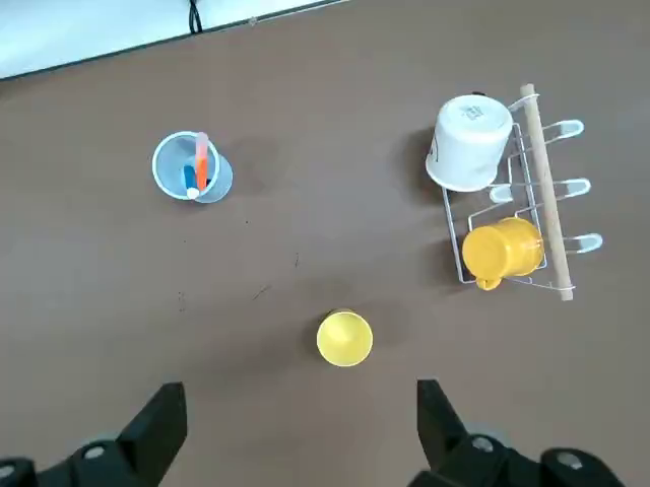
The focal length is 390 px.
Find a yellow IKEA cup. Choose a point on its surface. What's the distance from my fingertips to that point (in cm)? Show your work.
Where the fingertips would meet: at (304, 382), depth ≈ 15.6 cm
Yellow IKEA cup: at (504, 249), depth ≈ 45.1 cm
Ahead = object depth − fingertip depth = 45.1 − 15.6 = 29.5 cm
Right of the fingertips ≈ 21.3 cm
Down from the fingertips ≈ -5.0 cm
Distance = √(ahead² + right² + down²) = √(29.5² + 21.3² + (-5.0)²) = 36.7 cm
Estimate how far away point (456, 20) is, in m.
0.601
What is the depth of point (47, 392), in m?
0.628
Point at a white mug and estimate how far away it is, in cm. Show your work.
Pixel: (472, 124)
Edges: (452, 190), (483, 96)
Apparent span = √((483 − 452)² + (190 − 96)²) = 99 px
Real span ≈ 11.9 cm
Distance from the camera = focal length × real span ÷ apparent span = 390 × 11.9 ÷ 99 = 46.9 cm
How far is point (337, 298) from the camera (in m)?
0.618
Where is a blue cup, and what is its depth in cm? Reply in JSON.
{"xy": [175, 152], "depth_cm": 54.3}
